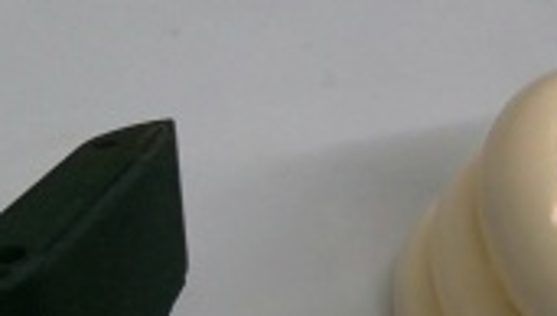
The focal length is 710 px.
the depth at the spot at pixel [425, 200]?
approx. 27 centimetres
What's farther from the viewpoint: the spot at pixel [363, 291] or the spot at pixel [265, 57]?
the spot at pixel [265, 57]
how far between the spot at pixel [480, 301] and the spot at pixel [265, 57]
approx. 15 centimetres
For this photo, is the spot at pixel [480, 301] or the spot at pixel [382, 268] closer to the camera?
the spot at pixel [480, 301]
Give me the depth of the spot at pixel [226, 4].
approx. 30 centimetres
